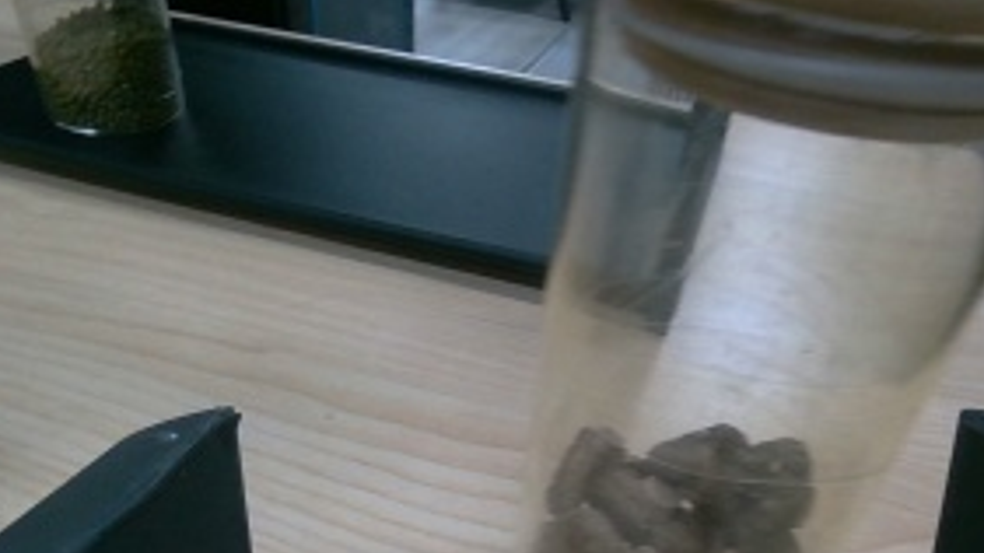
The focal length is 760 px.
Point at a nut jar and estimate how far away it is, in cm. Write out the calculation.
Location: (92, 12)
Edges: (34, 59), (168, 33)
Span in the image = √((168 − 34)² + (59 − 33)²) = 136 px
Physical span ≈ 6.1 cm
Depth = focal length × physical span ÷ span in the image = 760 × 6.1 ÷ 136 = 34.1 cm
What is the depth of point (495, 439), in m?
0.242
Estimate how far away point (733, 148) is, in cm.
9.1
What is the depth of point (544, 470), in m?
0.142
